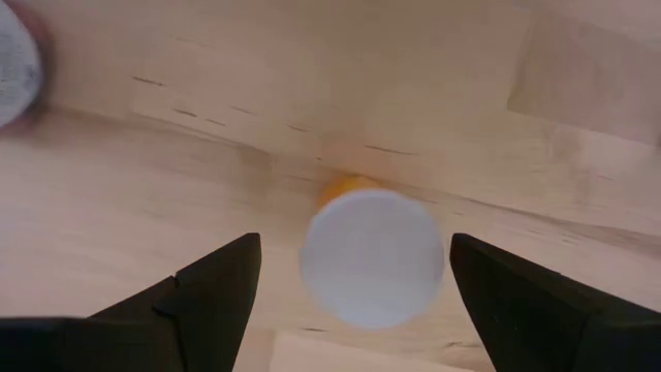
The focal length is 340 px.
Is the white cap located at (x=373, y=259) at a distance of less than 0.02 meters from the tips of the gripper fingers?
yes
